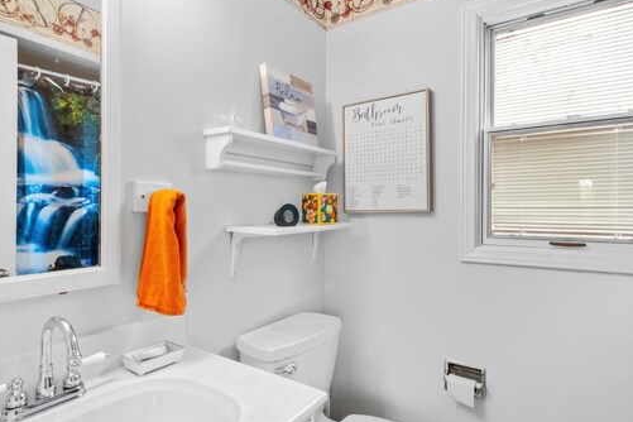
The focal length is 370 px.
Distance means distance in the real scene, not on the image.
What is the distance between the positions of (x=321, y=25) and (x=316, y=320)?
4.66 ft

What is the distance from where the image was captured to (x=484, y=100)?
1.51 m

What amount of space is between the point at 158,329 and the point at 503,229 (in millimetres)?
1315

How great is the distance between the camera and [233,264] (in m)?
1.34

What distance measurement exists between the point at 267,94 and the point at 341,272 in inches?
35.2

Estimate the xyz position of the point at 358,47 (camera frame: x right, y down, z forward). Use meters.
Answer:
(0.20, -0.78, 1.78)

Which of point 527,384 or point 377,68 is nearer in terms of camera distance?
point 527,384

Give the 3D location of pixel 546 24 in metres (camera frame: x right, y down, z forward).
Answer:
(0.87, -0.71, 1.42)

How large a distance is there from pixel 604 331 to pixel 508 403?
43 cm

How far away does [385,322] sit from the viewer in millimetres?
1672

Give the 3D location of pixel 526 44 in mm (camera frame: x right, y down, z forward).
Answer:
(820, -649, 1463)

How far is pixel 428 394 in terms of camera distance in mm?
1556

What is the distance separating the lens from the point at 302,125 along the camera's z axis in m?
1.62

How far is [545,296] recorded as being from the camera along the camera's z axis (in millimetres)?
1340

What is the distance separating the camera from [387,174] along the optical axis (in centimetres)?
167

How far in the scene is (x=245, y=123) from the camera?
1.42 meters

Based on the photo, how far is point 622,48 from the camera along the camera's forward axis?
1.30m

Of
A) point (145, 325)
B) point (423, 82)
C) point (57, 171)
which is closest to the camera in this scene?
point (57, 171)

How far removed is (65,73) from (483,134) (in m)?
1.42

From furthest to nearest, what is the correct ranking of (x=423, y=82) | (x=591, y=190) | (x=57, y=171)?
(x=423, y=82) → (x=591, y=190) → (x=57, y=171)

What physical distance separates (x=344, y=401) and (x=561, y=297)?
1.08m

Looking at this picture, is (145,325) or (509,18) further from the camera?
(509,18)
